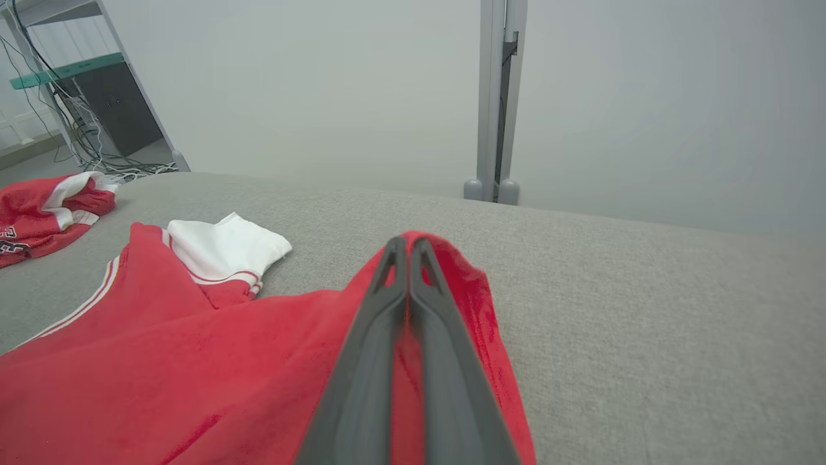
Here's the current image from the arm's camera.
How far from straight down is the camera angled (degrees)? approx. 56 degrees
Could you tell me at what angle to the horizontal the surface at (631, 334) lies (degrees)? approx. 0 degrees
